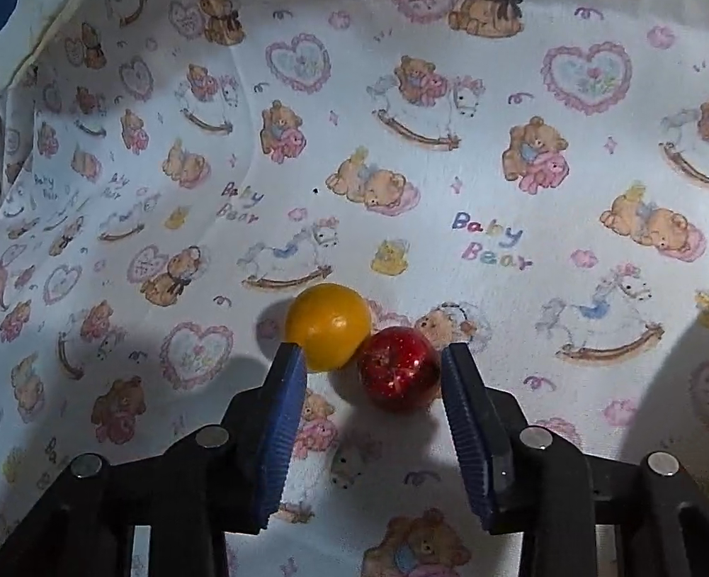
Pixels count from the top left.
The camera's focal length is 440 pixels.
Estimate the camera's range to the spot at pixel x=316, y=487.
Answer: Depth: 13 centimeters.
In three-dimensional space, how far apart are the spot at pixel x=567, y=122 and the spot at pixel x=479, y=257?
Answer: Roughly 7 centimeters.
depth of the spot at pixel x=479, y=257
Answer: Around 17 centimeters.
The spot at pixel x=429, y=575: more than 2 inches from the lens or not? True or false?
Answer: True.
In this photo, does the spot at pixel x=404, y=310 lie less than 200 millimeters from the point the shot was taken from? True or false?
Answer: True.
